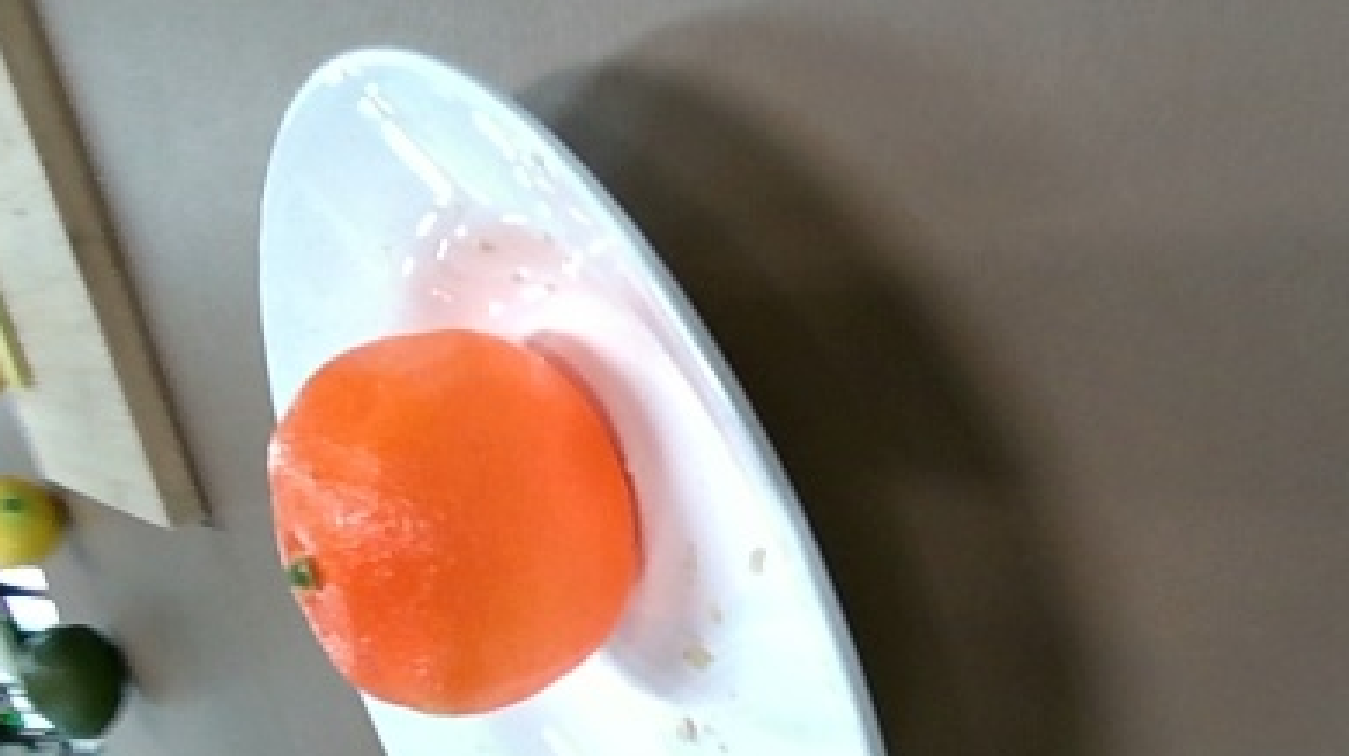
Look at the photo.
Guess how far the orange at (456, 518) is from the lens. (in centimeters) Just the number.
22.5

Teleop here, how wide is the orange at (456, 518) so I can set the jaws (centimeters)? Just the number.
6.1

